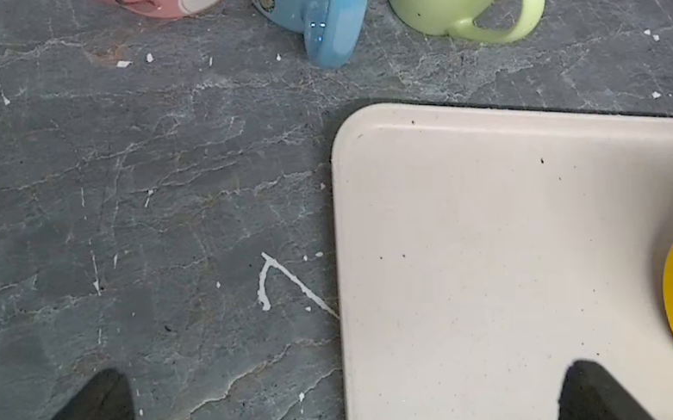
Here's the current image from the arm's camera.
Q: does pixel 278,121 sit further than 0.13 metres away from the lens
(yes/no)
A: yes
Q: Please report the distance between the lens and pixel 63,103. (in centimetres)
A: 30.0 centimetres
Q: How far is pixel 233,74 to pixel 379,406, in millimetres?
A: 177 millimetres
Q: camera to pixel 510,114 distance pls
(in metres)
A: 0.340 metres
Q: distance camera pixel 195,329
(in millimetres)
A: 280 millimetres
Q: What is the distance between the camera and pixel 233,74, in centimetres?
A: 32.6 centimetres
